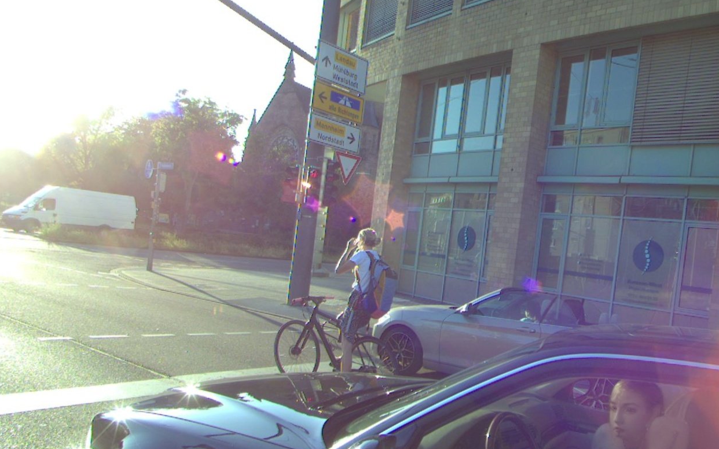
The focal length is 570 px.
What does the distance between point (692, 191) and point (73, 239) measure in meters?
26.5

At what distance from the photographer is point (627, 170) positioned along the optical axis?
12674mm

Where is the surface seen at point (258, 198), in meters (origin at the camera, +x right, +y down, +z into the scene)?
(-9.40, -2.34, 56.77)

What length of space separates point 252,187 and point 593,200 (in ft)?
149

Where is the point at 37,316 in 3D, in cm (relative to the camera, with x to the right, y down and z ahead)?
(-462, 131, 893)

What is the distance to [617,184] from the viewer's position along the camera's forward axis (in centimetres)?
1254

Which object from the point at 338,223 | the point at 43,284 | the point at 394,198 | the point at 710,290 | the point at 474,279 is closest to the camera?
the point at 710,290

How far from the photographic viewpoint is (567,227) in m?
13.7

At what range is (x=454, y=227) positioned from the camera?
16956 mm

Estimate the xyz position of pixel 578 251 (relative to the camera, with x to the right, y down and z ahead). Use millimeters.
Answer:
(5414, 616, 13521)

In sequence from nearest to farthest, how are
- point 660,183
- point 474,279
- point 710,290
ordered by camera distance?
point 710,290 < point 660,183 < point 474,279

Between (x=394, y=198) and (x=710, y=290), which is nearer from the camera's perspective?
(x=710, y=290)

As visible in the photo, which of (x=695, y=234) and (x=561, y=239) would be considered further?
(x=561, y=239)

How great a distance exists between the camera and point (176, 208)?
6735 centimetres

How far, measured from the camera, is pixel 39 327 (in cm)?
806

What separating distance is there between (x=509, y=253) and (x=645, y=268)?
3.32 meters

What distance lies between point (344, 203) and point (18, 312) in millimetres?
54094

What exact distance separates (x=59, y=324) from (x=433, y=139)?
12.3 metres

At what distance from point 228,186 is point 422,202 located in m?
48.5

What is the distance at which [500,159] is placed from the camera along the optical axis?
1565 cm

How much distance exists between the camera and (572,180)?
13.4 meters

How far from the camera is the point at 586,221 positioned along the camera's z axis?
1341 centimetres

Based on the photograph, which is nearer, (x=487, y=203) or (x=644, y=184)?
(x=644, y=184)
